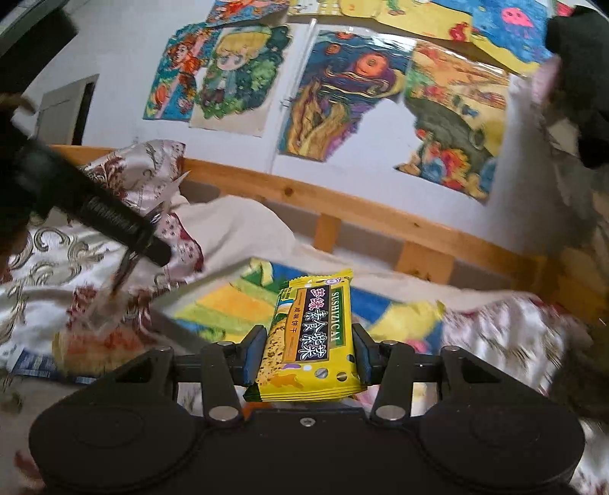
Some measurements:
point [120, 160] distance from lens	45 cm
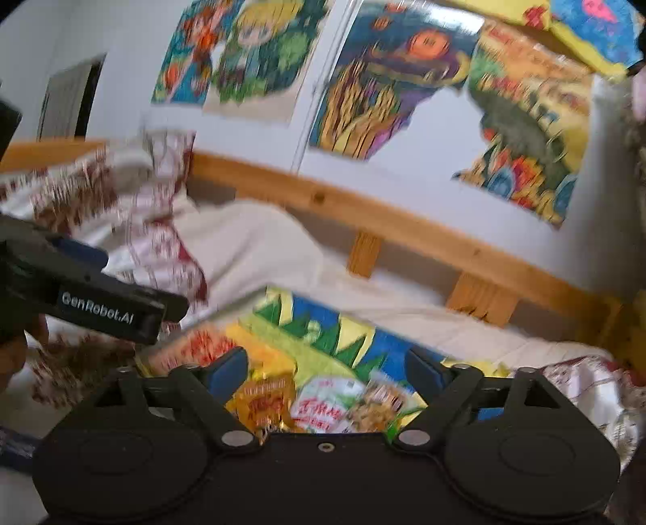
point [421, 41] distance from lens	43 cm
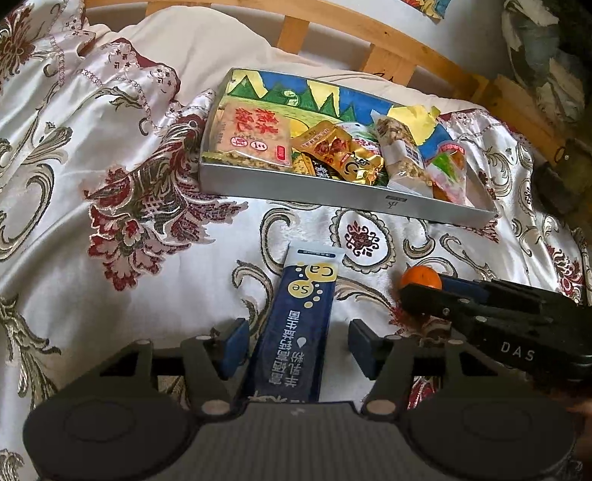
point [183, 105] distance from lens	33 cm
